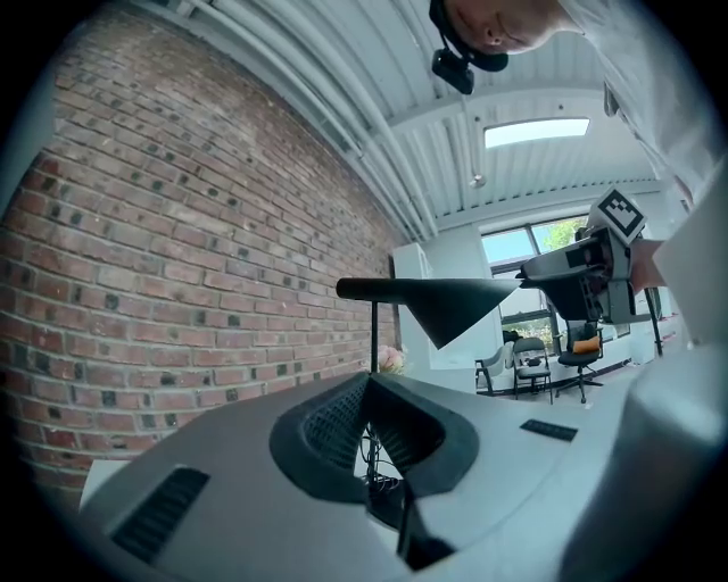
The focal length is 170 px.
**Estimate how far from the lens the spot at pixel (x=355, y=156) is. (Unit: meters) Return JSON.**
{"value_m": 1.391}

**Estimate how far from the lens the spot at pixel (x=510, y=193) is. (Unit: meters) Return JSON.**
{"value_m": 2.055}

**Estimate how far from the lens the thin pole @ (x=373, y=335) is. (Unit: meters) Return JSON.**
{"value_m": 0.298}

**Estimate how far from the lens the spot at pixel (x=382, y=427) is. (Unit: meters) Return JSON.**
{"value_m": 0.084}

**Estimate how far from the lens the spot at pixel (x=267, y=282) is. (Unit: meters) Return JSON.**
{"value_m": 0.599}

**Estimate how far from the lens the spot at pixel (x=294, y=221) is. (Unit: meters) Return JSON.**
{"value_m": 0.756}

